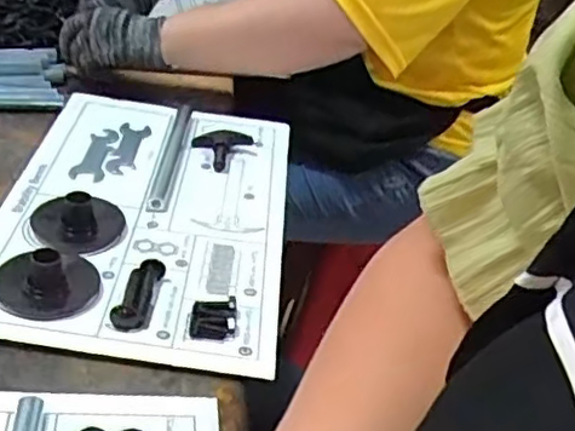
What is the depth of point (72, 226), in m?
0.564
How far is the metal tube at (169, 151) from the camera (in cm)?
67.8
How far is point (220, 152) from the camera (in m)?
0.682
